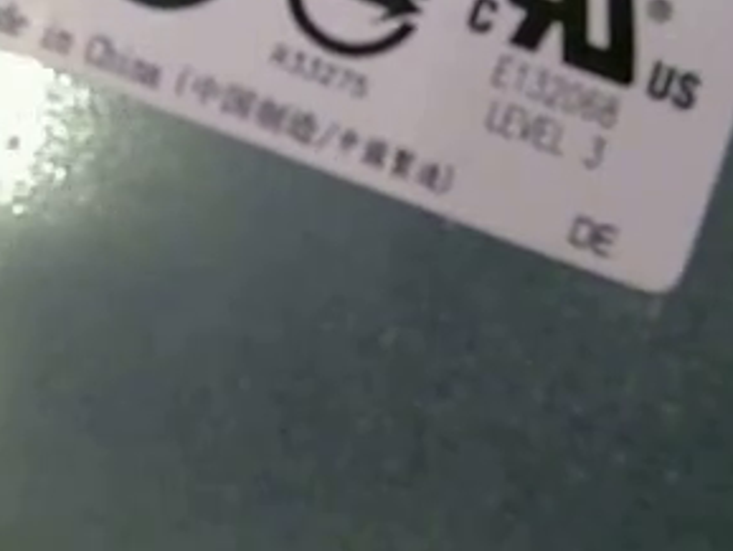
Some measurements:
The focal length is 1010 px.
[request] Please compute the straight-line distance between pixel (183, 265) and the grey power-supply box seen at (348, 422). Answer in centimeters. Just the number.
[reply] 0.9
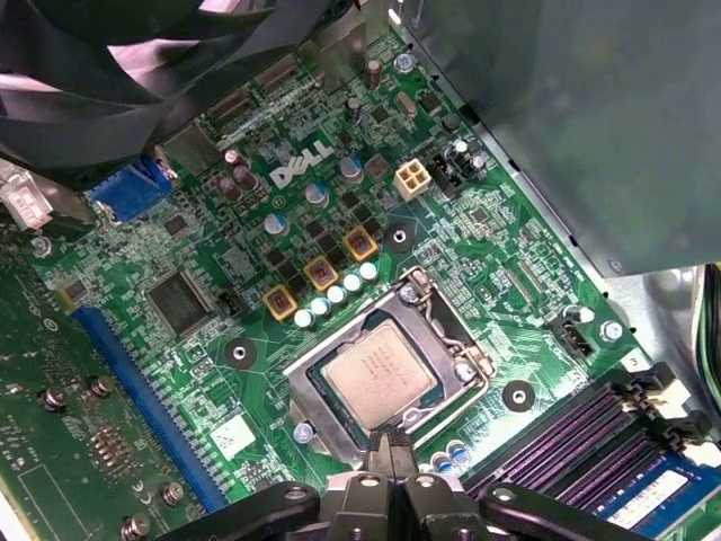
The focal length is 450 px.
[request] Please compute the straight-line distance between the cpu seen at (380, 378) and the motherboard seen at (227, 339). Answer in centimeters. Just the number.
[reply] 6.0
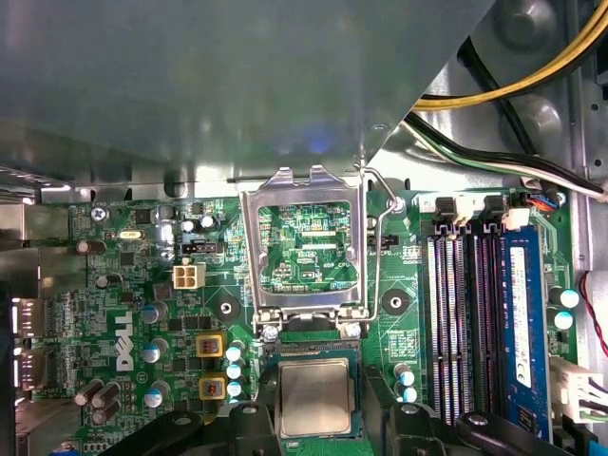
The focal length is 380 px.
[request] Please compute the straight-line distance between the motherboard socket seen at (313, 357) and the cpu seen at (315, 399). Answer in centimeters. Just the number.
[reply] 1.7
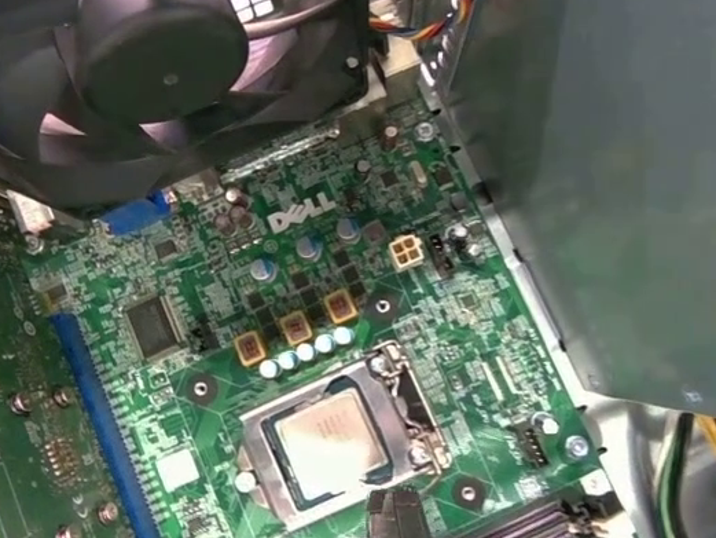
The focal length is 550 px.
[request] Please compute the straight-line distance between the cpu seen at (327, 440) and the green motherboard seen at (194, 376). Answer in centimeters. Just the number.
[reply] 5.7
